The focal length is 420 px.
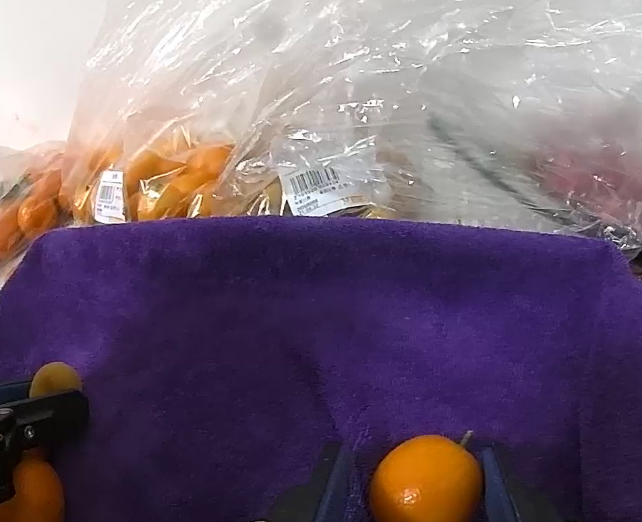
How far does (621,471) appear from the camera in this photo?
90mm

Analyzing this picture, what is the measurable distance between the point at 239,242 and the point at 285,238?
0.93 inches

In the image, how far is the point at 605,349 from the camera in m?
0.124

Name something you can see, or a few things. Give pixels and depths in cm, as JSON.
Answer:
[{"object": "small orange", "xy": [427, 489], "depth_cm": 8.6}]

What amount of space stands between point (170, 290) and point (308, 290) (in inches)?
2.93

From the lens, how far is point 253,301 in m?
0.193

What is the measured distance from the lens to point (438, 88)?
0.157 meters

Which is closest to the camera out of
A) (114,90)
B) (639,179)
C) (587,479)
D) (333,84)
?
(587,479)

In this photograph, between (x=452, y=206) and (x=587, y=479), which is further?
(x=452, y=206)

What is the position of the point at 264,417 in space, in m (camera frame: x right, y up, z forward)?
(-0.023, -0.058, 0.149)

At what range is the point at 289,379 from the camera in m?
0.160

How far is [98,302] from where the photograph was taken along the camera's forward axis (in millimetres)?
209

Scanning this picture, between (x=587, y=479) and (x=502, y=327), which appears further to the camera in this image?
(x=502, y=327)

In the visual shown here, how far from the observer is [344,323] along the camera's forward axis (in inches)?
6.86

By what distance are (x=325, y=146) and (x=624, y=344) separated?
0.522ft

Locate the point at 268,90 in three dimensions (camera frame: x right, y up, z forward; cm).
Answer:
(-3.5, 10.3, 23.6)

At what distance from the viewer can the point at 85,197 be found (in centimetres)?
29.6

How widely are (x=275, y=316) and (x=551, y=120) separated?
14.3cm
